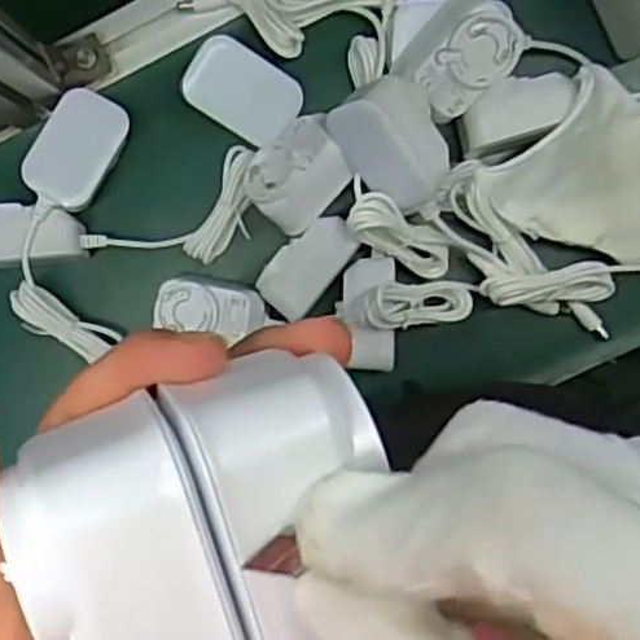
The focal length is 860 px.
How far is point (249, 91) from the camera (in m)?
0.516
